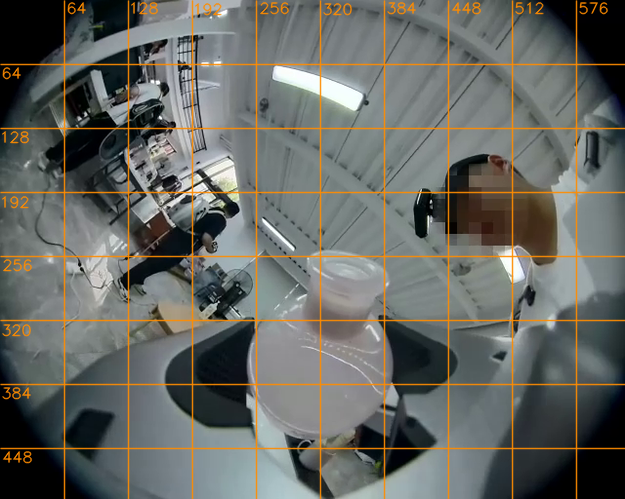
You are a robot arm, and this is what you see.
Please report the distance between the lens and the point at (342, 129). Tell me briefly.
The depth of the point at (342, 129) is 1.5 m.
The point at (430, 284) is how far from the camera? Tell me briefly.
The camera is separated from the point at (430, 284) by 2.1 m.
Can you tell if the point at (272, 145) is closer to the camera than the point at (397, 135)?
No
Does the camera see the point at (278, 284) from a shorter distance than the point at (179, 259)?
No
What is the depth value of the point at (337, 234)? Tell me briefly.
The z-distance from the camera to the point at (337, 234) is 2.8 m.
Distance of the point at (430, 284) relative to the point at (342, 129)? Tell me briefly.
distance from the point at (342, 129) to the point at (430, 284) is roughly 2.7 m
